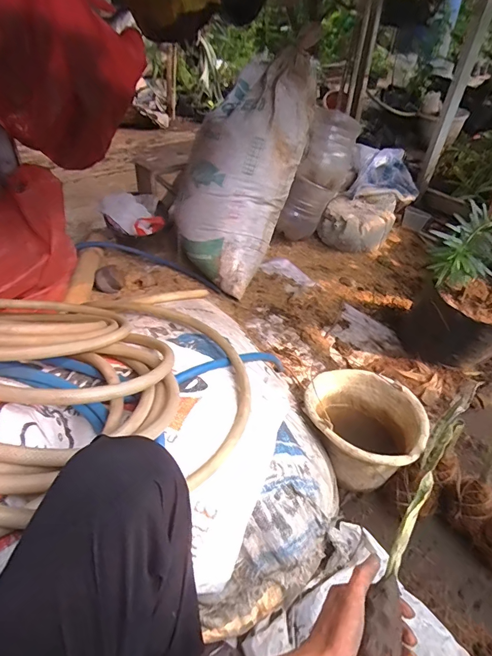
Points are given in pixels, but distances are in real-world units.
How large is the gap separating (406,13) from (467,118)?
78.4cm

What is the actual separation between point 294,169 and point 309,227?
1.135 feet

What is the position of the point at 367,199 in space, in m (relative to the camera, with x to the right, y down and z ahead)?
(0.490, -0.515, 1.609)

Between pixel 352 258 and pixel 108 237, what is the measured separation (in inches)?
36.81

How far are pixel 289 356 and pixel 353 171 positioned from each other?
97.6 cm

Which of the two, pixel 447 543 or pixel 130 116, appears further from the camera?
pixel 130 116

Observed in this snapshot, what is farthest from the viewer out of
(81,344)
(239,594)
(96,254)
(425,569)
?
(96,254)

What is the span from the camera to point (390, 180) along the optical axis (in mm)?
1738

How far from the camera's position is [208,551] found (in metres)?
0.541

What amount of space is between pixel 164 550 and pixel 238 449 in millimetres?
270

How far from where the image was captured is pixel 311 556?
0.635 metres

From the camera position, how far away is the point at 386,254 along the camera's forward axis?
1.572 metres

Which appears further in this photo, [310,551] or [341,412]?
[341,412]

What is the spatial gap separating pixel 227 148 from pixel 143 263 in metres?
0.539

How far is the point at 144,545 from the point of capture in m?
0.354

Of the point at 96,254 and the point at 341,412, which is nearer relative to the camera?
the point at 341,412

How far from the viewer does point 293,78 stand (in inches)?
45.87

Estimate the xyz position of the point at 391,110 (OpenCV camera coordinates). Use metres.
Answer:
(0.822, -1.224, 2.255)

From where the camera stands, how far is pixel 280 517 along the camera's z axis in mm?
606

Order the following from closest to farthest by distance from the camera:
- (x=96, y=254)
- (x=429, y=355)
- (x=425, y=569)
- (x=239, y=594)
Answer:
1. (x=239, y=594)
2. (x=425, y=569)
3. (x=429, y=355)
4. (x=96, y=254)

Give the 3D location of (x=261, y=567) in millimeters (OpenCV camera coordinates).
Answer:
(23, 347, 582)

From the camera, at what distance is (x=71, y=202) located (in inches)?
67.49

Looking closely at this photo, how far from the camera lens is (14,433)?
1.610 feet
